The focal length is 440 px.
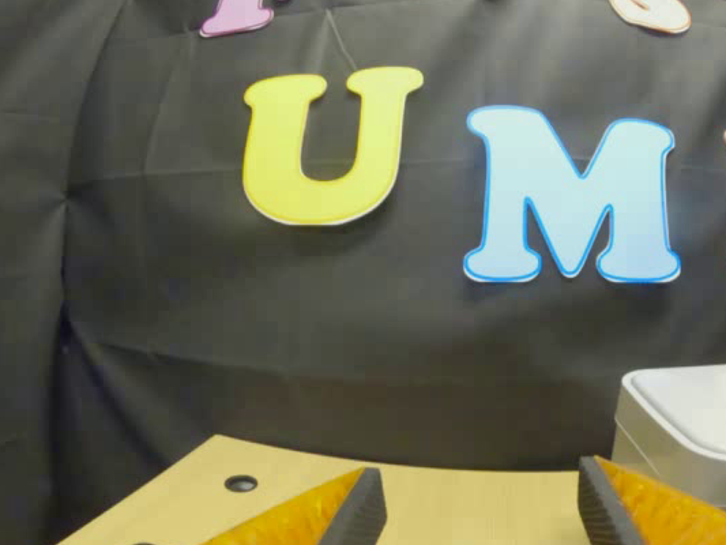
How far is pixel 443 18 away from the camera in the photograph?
2.443ft

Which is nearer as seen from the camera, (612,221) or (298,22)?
(612,221)

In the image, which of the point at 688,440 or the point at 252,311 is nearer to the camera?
the point at 688,440

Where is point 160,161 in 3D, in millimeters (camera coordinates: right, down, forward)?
(-475, -278, 890)

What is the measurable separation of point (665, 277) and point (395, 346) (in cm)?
51.4

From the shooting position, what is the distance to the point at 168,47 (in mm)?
911

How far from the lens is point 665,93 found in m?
0.648

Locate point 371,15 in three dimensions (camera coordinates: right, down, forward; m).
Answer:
(-0.019, -0.622, 0.790)

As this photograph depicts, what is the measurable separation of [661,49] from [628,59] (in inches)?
3.96

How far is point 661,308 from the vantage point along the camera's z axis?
2.114 feet

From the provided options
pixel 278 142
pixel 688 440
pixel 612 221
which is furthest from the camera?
pixel 278 142

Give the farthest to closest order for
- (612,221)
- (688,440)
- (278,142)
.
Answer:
(278,142)
(612,221)
(688,440)

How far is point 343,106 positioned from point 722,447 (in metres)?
0.830

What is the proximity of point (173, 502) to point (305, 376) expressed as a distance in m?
0.369

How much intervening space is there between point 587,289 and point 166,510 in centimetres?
83.3

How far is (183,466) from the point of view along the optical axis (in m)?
0.710

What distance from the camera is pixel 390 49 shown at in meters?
0.776

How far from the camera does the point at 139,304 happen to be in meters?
0.900

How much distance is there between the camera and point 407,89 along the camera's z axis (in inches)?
29.72

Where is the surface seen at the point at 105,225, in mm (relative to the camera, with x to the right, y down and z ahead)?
(-627, -125, 909)

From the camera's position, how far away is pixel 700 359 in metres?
0.624

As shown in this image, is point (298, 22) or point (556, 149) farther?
point (298, 22)

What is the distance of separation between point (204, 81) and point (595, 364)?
1.065 m
